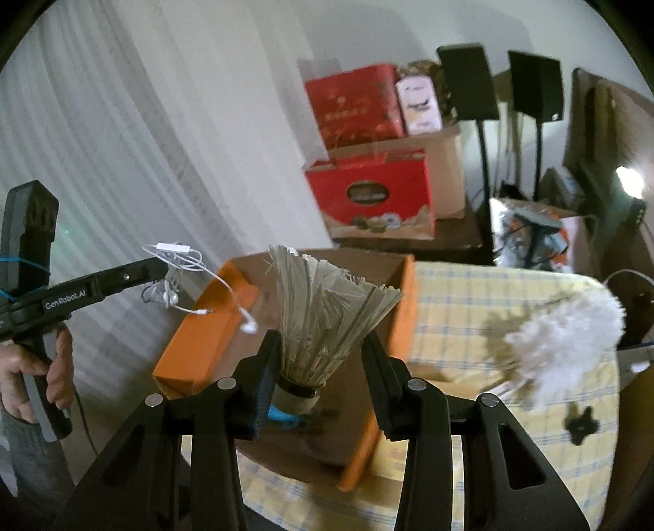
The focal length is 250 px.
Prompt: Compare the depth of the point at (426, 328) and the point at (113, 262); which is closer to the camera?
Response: The point at (426, 328).

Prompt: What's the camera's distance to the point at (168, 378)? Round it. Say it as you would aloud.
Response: Twenty-nine centimetres.

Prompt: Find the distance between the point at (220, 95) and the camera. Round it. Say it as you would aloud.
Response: Thirty-five centimetres.

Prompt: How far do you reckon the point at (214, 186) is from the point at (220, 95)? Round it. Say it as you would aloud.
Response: Eighteen centimetres.

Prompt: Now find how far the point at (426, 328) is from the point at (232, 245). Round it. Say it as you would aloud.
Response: Thirty-seven centimetres.

